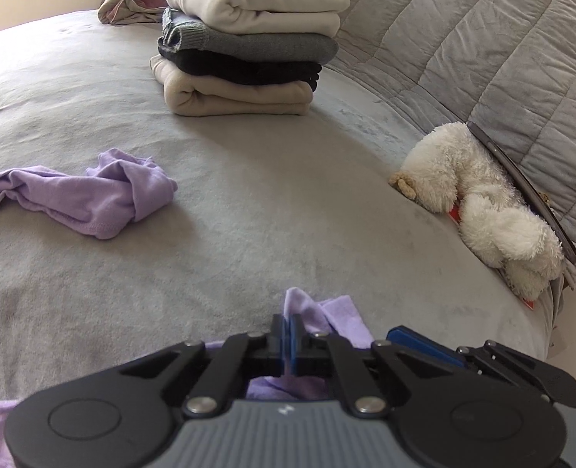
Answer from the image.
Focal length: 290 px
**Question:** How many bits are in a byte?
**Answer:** Eight bits

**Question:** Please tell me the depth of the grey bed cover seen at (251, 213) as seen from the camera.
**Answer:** 219 mm.

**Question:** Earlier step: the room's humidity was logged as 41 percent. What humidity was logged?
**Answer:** The logged humidity was 41 percent.

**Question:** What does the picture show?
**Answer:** A black gripper is over a grey bed with purple cloth, a stack of folded fabrics and a fluffy white plush toy on it.

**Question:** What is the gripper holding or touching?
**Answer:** The gripper's fingertips are at a piece of purple cloth.

